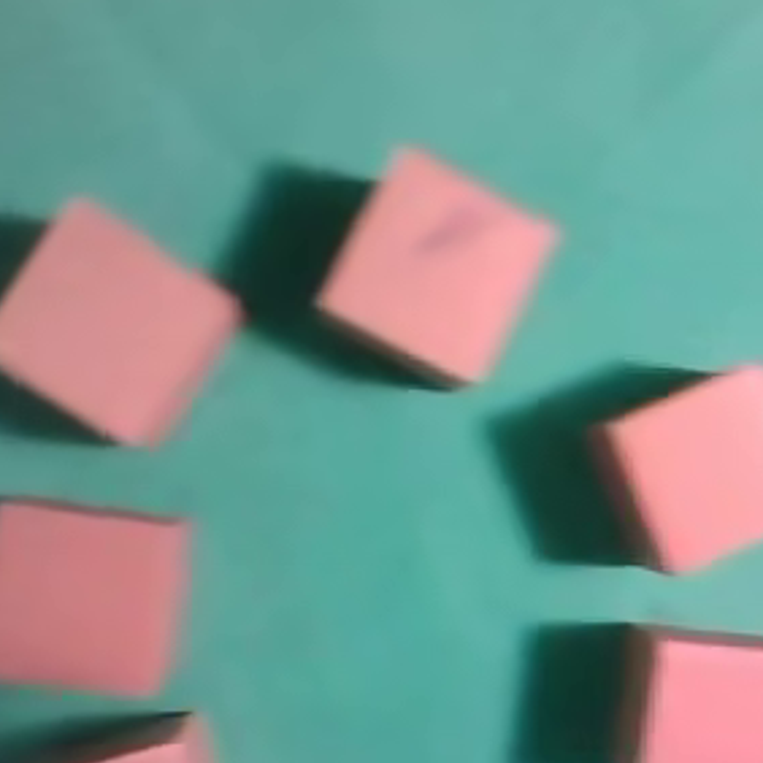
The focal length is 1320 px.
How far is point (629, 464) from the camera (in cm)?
24.1
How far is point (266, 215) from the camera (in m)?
0.26
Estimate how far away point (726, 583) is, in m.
0.27
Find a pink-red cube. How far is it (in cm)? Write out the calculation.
Position in the image: (85, 585)
Edges: (69, 686), (93, 509)
Span in the image = √((93 − 69)² + (686 − 509)²) = 179 px
Actual span ≈ 3.0 cm
Depth = focal length × actual span ÷ span in the image = 1320 × 3.0 ÷ 179 = 22.1 cm
